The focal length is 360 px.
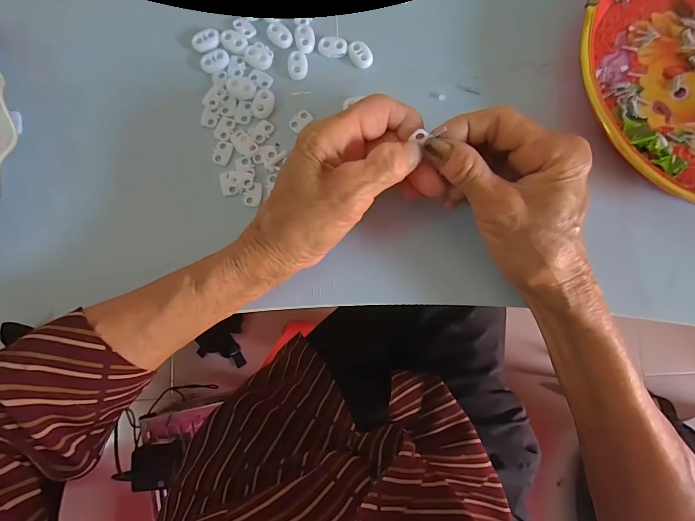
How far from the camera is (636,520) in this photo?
216mm

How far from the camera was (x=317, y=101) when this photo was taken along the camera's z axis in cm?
27.7

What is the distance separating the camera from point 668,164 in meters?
0.243

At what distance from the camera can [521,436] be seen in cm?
37.0

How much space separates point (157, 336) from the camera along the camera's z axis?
214 millimetres

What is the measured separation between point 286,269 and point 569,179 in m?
0.162

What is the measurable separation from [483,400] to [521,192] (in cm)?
24.9

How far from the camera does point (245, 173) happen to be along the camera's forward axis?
26.5cm

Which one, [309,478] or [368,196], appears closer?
[368,196]

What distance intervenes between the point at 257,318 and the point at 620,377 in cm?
84.8

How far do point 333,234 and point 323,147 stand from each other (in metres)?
0.049

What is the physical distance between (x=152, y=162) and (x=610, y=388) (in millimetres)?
427

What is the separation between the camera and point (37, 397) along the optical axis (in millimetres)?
203

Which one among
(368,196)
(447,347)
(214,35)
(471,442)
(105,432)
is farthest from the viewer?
(447,347)

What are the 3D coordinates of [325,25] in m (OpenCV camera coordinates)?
(-0.017, -0.184, 0.283)

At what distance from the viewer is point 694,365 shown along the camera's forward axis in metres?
1.154

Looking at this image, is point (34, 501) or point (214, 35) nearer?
point (34, 501)

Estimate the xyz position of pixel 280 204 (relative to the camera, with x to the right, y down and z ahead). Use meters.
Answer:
(-0.036, -0.030, 0.196)

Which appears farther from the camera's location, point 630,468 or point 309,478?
point 309,478

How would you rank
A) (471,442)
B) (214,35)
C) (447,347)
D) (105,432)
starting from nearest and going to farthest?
1. (105,432)
2. (214,35)
3. (471,442)
4. (447,347)

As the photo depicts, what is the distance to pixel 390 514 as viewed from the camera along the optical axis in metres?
0.260

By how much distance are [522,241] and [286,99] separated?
0.197 m

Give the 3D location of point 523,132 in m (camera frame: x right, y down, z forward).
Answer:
(0.096, -0.070, 0.197)
